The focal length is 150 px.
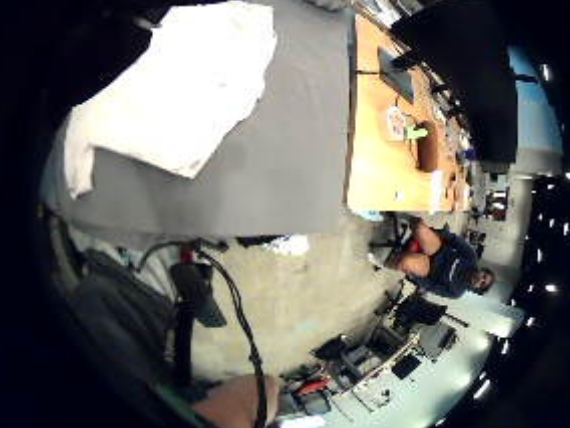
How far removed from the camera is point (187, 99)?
0.18 metres

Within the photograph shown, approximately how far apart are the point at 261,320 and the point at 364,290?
68.23 inches

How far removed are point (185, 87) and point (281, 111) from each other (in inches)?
7.00

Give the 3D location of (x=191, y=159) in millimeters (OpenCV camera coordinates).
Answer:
(-147, -81, 211)

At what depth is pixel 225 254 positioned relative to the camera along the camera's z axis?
1.41 meters

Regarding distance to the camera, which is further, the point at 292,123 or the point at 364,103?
the point at 364,103

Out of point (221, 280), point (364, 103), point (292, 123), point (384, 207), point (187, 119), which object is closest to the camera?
point (187, 119)

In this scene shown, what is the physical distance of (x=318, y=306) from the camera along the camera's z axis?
2.04 m

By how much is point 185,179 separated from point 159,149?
6.5cm

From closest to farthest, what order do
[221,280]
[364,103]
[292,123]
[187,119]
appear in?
[187,119] → [292,123] → [364,103] → [221,280]

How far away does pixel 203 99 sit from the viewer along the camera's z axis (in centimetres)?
19.4

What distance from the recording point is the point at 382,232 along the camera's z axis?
208.9 centimetres

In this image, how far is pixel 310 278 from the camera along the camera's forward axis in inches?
71.91

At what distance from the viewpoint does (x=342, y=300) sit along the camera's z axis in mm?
2199

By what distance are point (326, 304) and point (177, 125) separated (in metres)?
2.52

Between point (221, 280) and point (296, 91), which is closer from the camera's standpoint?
point (296, 91)

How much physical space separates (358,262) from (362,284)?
0.55 m

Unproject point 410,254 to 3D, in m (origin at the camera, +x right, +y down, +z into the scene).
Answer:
(1.207, 0.428, 1.221)

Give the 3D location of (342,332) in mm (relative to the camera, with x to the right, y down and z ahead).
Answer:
(1095, 2425, 2579)

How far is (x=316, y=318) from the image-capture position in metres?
2.12

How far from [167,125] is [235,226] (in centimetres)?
20.4

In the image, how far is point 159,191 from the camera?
0.21 meters

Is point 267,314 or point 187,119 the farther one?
point 267,314
